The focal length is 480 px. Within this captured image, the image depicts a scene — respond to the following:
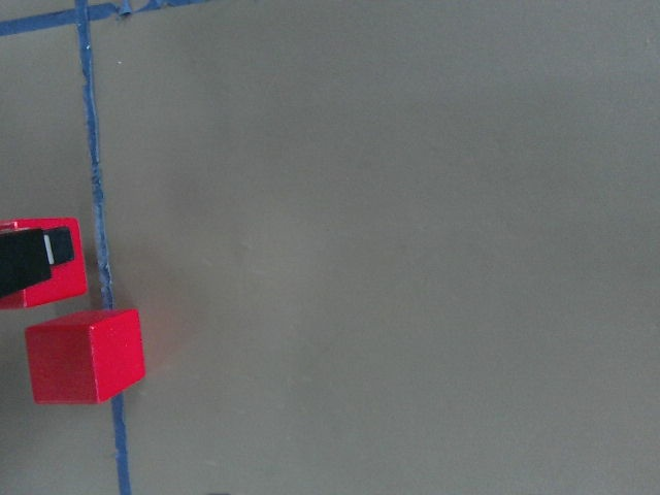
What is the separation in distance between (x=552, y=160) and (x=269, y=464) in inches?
10.55

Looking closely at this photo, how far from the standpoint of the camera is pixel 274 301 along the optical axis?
0.318 m

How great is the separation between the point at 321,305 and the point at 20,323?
0.770 feet

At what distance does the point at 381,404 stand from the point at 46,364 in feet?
0.697

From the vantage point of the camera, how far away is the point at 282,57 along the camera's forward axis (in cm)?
30.4

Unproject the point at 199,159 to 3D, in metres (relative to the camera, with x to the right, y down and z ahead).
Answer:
(-0.089, -0.058, 0.321)

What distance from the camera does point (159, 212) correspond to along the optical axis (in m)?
0.330

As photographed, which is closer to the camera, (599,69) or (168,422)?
(599,69)

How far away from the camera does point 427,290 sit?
0.974 ft

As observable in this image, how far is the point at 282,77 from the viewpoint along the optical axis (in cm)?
30.5

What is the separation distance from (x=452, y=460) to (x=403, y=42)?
0.261 meters

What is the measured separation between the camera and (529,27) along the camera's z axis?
0.273 m

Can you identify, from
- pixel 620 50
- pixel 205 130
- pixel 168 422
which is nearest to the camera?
pixel 620 50

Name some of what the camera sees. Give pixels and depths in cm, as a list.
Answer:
- held block (63,279): 29.2 cm

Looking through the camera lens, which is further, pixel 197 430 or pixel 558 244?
pixel 197 430

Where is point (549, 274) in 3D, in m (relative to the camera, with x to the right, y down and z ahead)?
(0.128, 0.017, 0.281)

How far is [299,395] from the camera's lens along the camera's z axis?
12.59 inches

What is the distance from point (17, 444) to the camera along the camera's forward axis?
37.0cm
